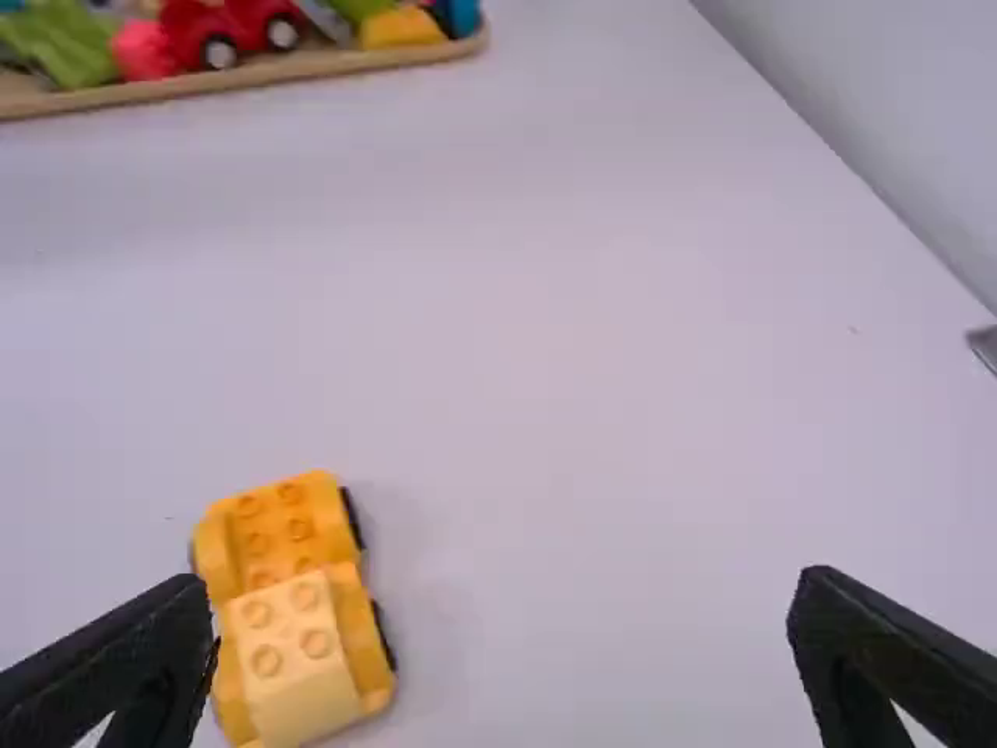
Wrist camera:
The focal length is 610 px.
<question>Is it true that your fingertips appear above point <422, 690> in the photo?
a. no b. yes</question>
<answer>b</answer>
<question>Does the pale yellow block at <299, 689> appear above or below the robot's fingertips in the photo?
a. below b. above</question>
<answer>a</answer>
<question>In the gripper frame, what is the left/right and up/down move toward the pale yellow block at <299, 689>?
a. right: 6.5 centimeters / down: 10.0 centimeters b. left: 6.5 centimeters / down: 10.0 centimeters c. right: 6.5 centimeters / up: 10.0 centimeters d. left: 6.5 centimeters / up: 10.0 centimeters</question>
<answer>b</answer>
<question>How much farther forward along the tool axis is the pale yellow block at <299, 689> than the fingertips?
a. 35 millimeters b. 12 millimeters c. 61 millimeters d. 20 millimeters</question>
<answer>c</answer>
